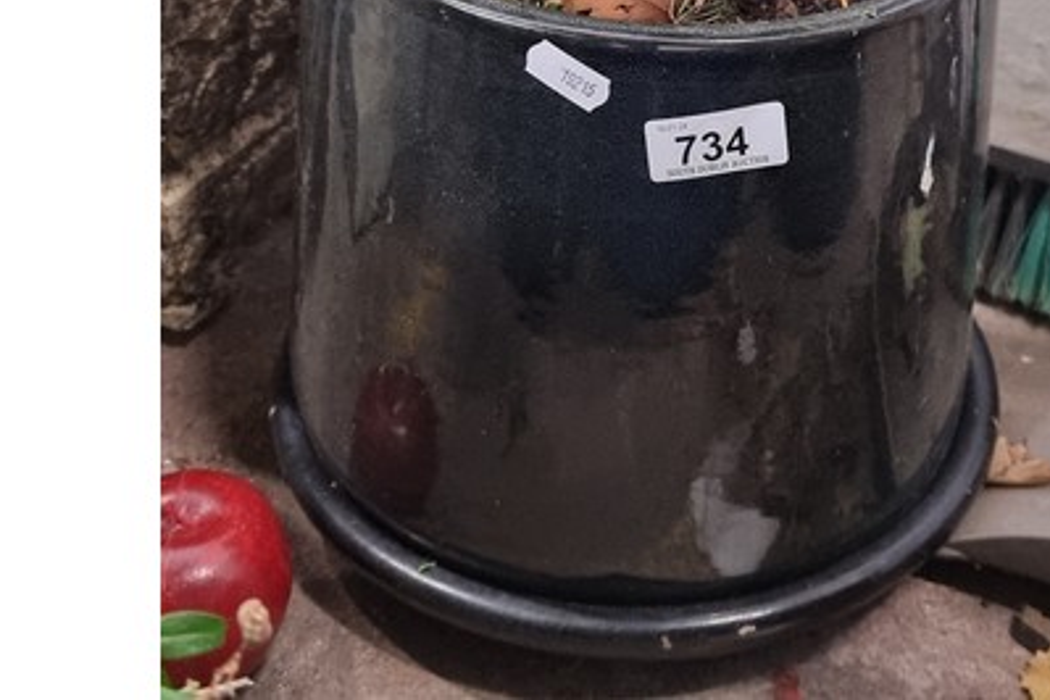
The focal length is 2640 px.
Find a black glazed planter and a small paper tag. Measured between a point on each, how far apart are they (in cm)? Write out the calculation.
Black glazed planter: at (638, 280), depth ~ 118.7 cm
Small paper tag: at (717, 143), depth ~ 115.8 cm
Difference in the image plane ~ 7.2 cm
Depth difference = 118.7 - 115.8 = 2.9 cm
Distance = sqrt(difference in the image plane**2 + depth difference**2) = sqrt(7.2**2 + 2.9**2) = 7.8 cm
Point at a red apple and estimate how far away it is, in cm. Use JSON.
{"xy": [222, 567], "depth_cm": 129.6}
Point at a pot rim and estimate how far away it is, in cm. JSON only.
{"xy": [622, 35], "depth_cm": 114.1}
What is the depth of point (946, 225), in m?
1.27
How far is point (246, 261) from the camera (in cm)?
157.7
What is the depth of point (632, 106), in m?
1.15
